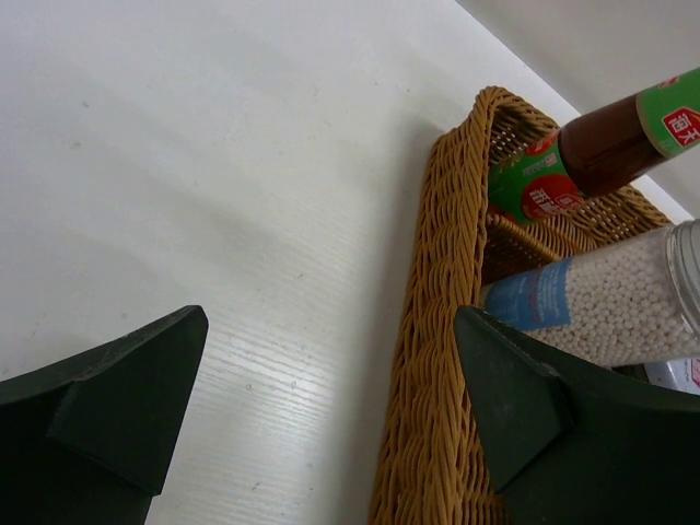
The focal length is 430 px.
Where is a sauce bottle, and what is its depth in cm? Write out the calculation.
Location: (613, 142)
Opposite edges: (584, 115), (616, 190)
Apparent size = sqrt((616 - 584)^2 + (190 - 115)^2) = 82 px
Real size: about 5.0 cm
Depth = focal length * real size / apparent size = 430 * 5.0 / 82 = 26.2 cm
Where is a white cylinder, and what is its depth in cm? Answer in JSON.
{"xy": [623, 295], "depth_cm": 18.6}
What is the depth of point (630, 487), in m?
0.062
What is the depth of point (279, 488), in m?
0.204
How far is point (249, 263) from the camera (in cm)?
23.3
